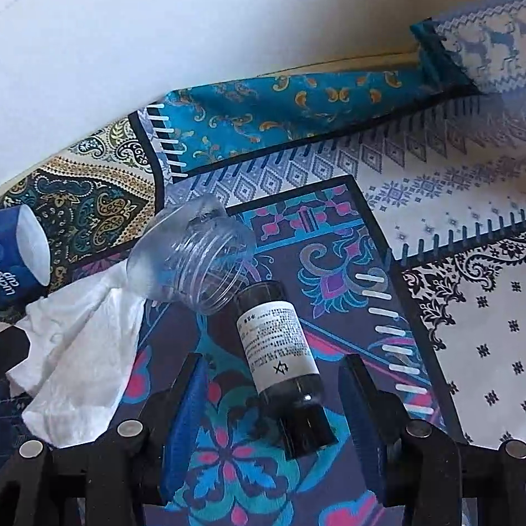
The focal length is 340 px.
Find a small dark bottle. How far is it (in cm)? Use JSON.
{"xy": [287, 379], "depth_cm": 12.6}
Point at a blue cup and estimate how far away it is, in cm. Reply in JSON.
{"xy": [4, 256], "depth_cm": 16.1}
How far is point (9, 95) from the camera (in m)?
0.15
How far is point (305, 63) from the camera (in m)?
0.20
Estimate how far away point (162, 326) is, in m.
0.17
